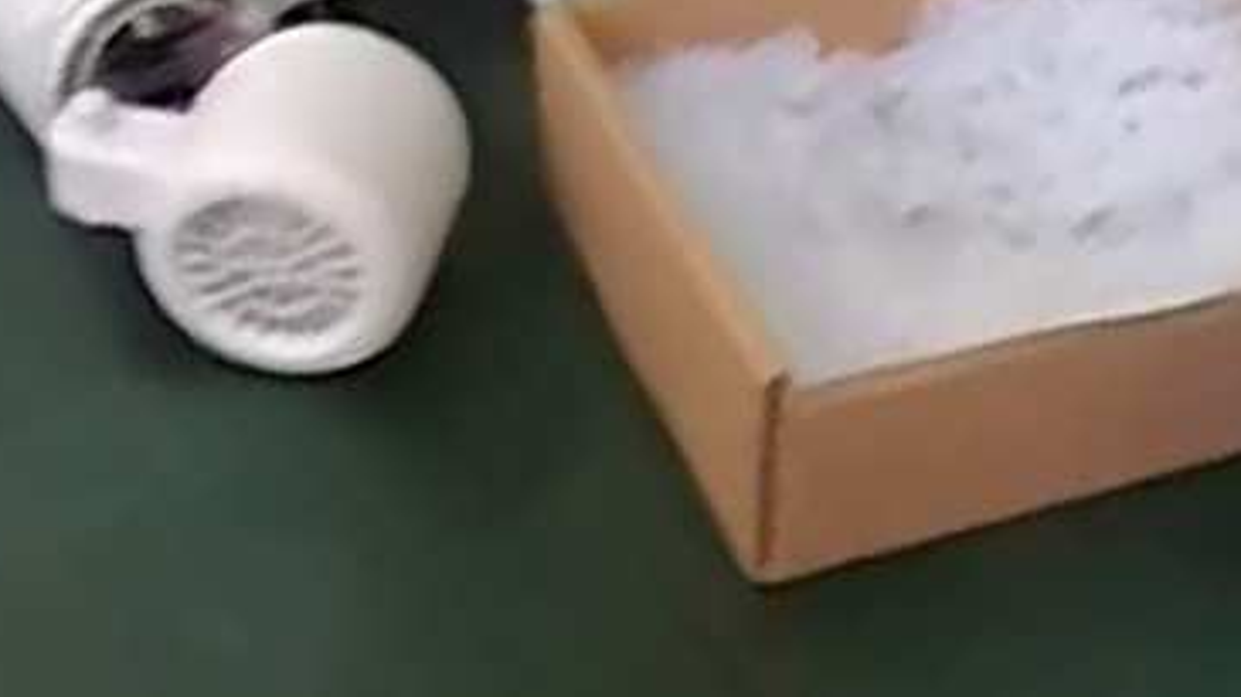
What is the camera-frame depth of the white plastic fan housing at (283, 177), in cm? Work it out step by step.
Opposite edges: (46, 188), (468, 188)
Actual size across the line of sight ~ 8.9 cm
Size in the image = 468 - 46 = 422 px
Focal length ~ 2100 px
Depth = focal length * actual size / size in the image = 2100 * 8.9 / 422 = 44.3 cm
